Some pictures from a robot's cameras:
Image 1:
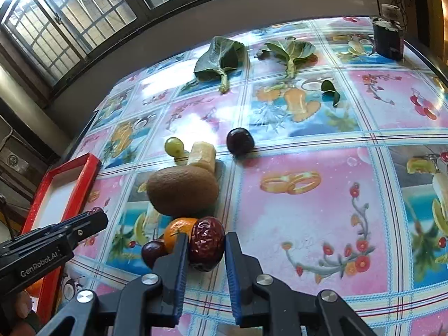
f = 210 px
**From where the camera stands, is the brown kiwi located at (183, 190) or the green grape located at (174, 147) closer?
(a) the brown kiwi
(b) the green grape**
(a)

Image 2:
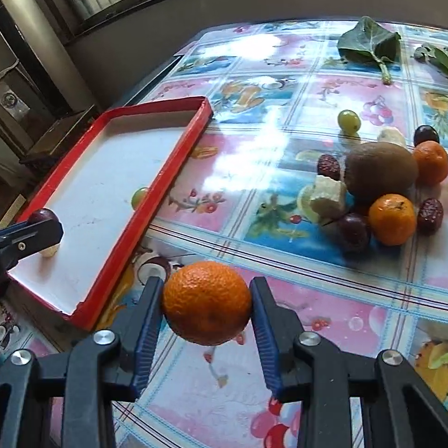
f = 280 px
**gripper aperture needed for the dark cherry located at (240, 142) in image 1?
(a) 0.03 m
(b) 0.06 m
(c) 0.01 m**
(a)

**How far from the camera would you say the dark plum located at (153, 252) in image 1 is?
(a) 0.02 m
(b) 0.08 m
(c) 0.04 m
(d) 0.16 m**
(d)

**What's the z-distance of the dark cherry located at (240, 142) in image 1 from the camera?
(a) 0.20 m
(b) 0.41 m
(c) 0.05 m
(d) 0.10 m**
(a)

